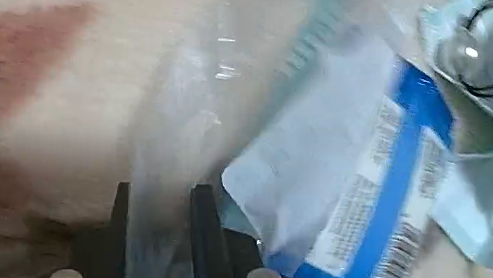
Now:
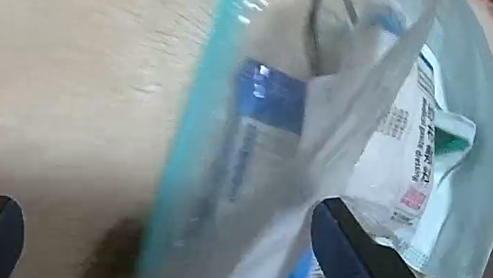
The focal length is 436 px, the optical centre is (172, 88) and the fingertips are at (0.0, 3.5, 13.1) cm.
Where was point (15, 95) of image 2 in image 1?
[133, 18]
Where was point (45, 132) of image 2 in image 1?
[159, 60]
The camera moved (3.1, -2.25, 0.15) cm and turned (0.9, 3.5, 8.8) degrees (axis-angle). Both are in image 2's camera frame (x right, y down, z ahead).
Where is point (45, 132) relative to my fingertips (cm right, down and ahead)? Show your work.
Same point in image 1: (159, 60)
Lens distortion: small
With the camera's turn undone = (159, 60) rotated by (-0.9, -3.5, -8.8) degrees = (129, 71)
Parallax in x = 129 - 45 = 84 px
Pixels from centre = 129 - 172 = -43 px
Depth = (focal length * move right - pixels from centre * move ahead) / parallax = (436 * 3.1 - (-43) * 0.15) / 84 = (1351.6 - (-6.45)) / 84 = 1358.05 / 84 = 16.2 cm
Right of the camera: about -4.9 cm
Down from the camera: about 1.7 cm
Offset = (right, down, depth) - fingertips = (-4.9, 1.7, 16.2) - (0.0, 3.5, 13.1) = (-4.9, -1.8, 3.1) cm
Is that point where the fingertips would close? no
